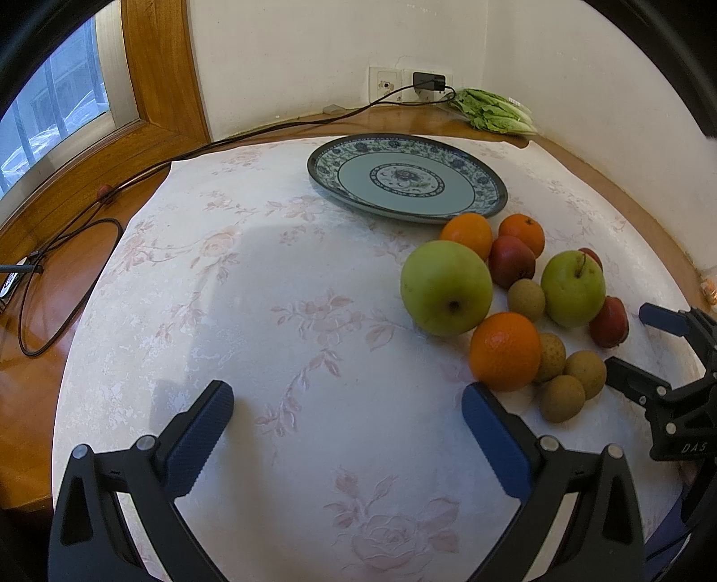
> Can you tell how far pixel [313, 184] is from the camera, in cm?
22.3 cm
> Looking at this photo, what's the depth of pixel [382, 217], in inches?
7.5 in
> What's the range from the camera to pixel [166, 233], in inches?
7.4 in
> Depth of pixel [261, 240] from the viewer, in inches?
6.9 in
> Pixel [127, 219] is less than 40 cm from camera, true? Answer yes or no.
yes
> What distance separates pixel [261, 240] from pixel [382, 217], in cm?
8.7 cm
